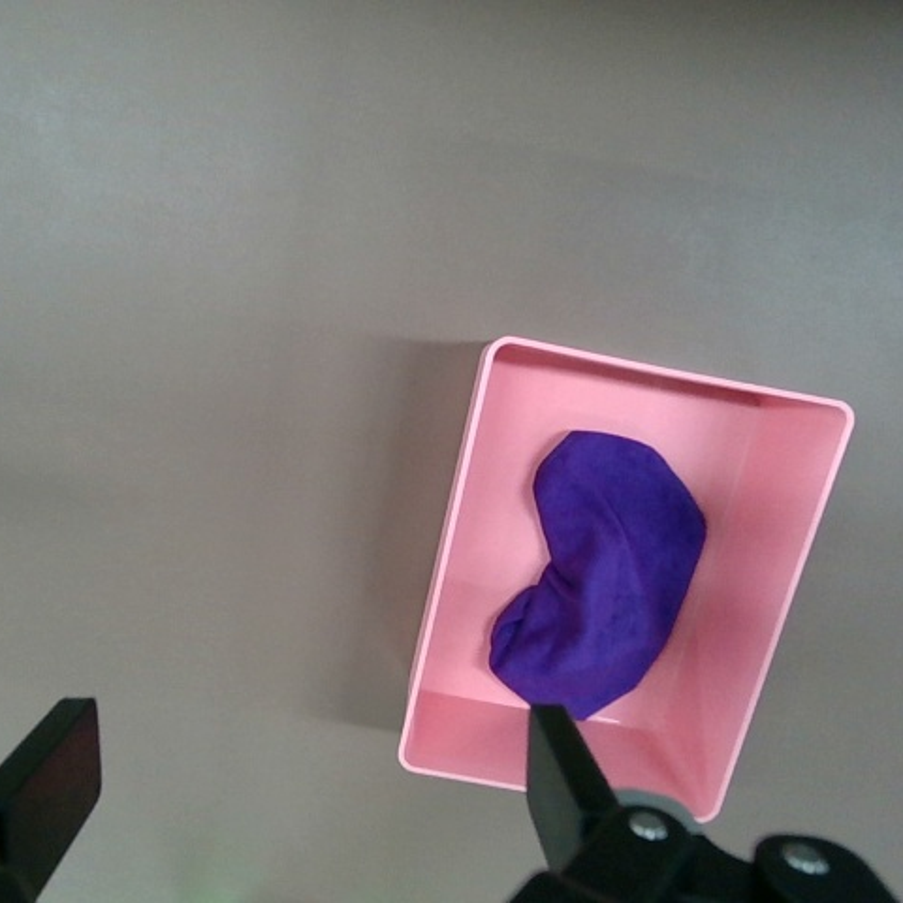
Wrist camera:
> What lateral correction lines the TCP up with the cloth at pixel (608, 565)?
right by 20.1 cm
> If we only count the gripper's forward direction, how far is the cloth at pixel (608, 565) from the fingertips?
39.5 cm
